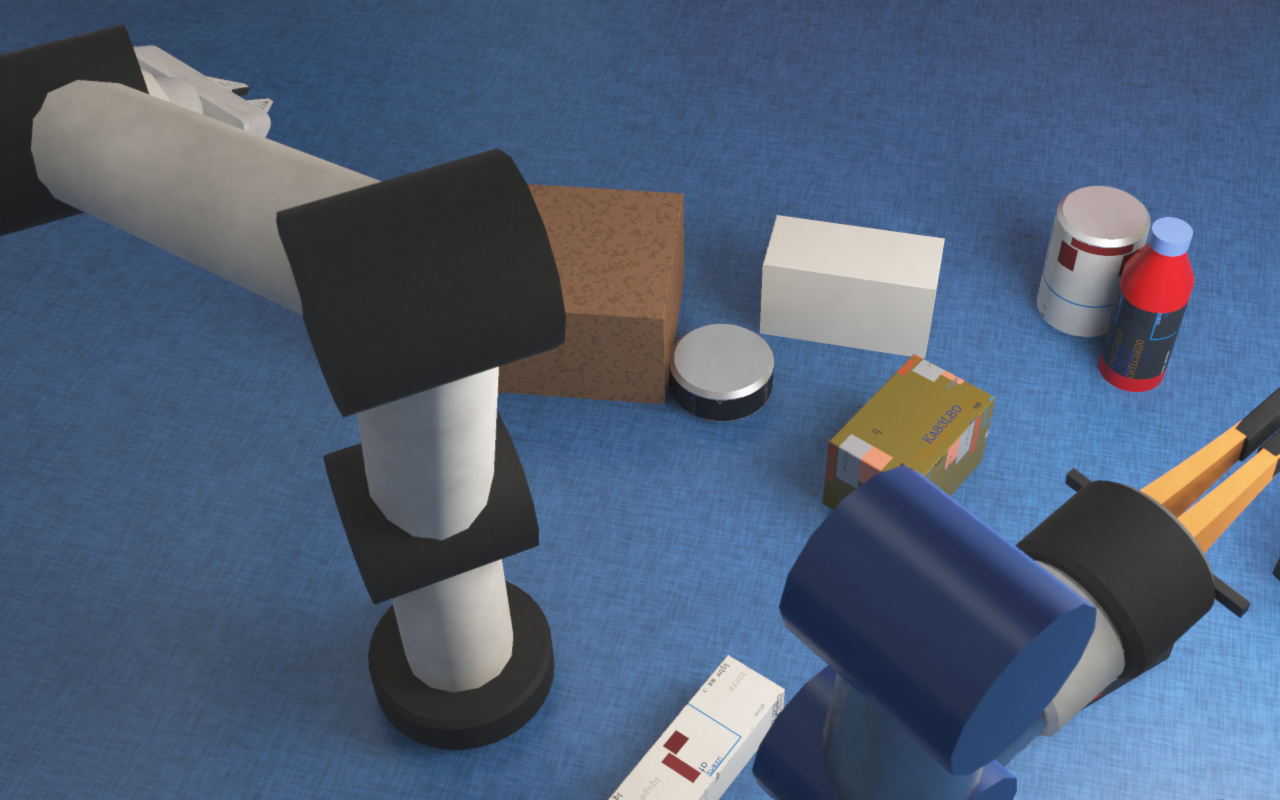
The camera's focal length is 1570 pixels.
<question>does the camera sit more than 80 cm from the can at (1089, 258)</question>
<answer>yes</answer>
<question>Tell me if the point at (963, 765) is nearer to the camera than 100 cm.</question>
<answer>yes</answer>
<question>Distance of the box at (850, 286) relative to the can at (1089, 258)?</question>
<answer>19.1 cm</answer>
<question>Looking at this photo, what's the depth of the box at (850, 286)?</question>
<answer>127.3 cm</answer>
<question>Judging from the image, how far is the point at (379, 700) from the point at (906, 253)?</question>
<answer>55.2 cm</answer>
<question>Measure how far the point at (963, 765) and the point at (513, 678) are from each other.</question>
<answer>56.3 cm</answer>
<question>From where the camera sits, does the point at (379, 700) lie nearer than the point at (693, 302)?</question>
<answer>yes</answer>
